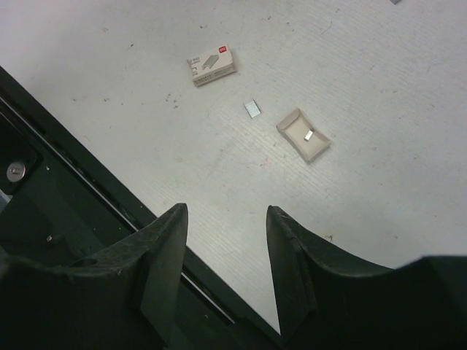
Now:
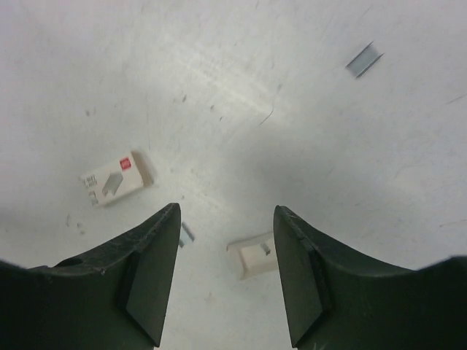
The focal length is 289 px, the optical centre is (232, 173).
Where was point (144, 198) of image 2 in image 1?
[228, 82]
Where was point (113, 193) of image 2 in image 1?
[209, 67]
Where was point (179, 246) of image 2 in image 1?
[247, 119]
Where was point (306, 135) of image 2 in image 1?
[355, 41]
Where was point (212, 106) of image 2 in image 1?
[288, 23]
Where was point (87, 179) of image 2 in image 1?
[193, 59]
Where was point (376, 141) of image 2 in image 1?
[409, 46]
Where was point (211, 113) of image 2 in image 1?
[286, 27]
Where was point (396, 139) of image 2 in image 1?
[426, 44]
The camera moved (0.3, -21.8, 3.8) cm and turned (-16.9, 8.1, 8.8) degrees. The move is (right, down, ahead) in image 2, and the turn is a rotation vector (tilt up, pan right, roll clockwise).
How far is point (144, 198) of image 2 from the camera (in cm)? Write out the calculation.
Same point in image 1: (228, 82)
Lens distortion: small
Without the rotation = (228, 82) rotated by (16.9, -8.1, -8.8) degrees = (159, -22)
Parallax in y = -22 - 198 = -220 px
Pixels from centre = -22 - 173 = -195 px
Depth = (focal length · move down - pixels from centre · move ahead) / parallax = (289 · (-21.8) - (-195) · 3.8) / (-220) = (-6300.2 - (-741)) / (-220) = -5559.2 / (-220) = 25.3 cm
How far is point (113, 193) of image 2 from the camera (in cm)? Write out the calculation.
Same point in image 1: (209, 67)
Lens distortion: small
Without the rotation = (209, 67) rotated by (16.9, -8.1, -8.8) degrees = (132, -40)
Parallax in y = -40 - 193 = -233 px
Pixels from centre = -40 - 173 = -213 px
Depth = (focal length · move down - pixels from centre · move ahead) / parallax = (289 · (-21.8) - (-213) · 3.8) / (-233) = (-6300.2 - (-809.4)) / (-233) = -5490.8 / (-233) = 23.6 cm
